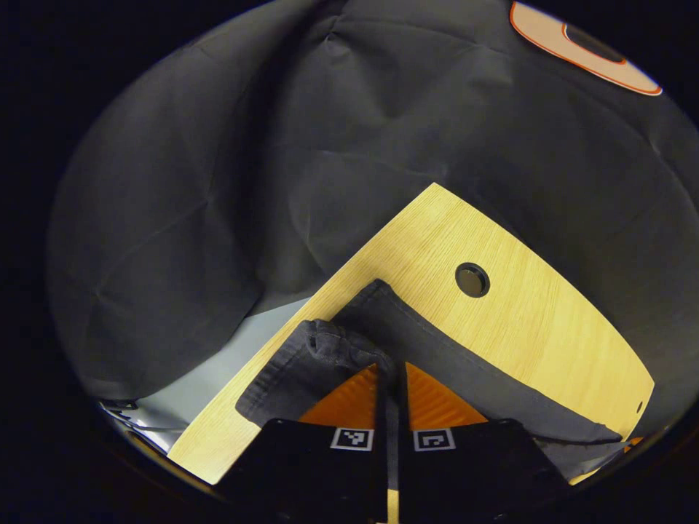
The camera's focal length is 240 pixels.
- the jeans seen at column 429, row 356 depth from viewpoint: 18.7 cm.
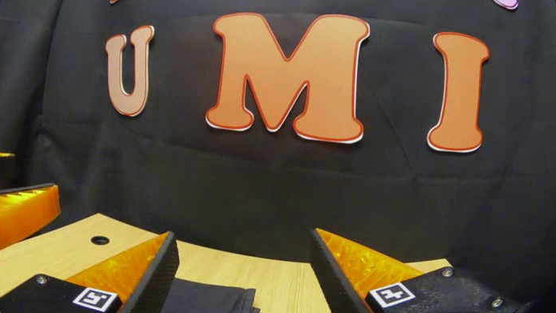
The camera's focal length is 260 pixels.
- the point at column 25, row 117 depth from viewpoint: 65.4 cm.
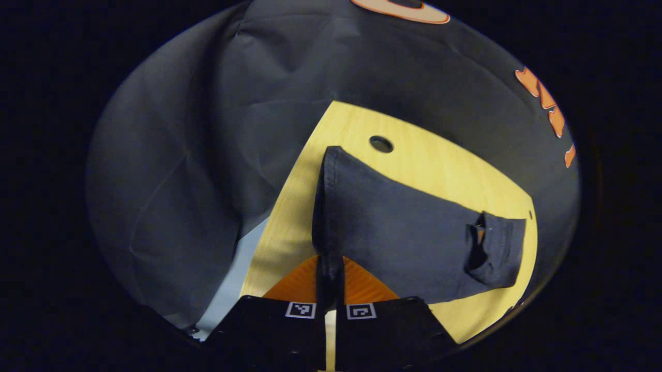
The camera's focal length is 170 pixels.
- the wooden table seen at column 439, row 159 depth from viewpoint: 30.8 cm.
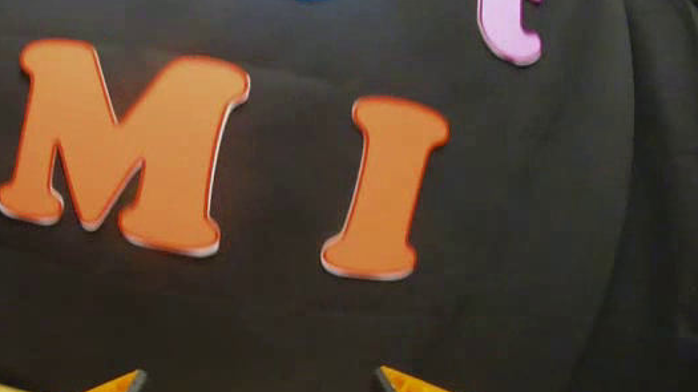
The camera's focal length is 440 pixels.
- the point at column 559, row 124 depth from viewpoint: 74.2 cm.
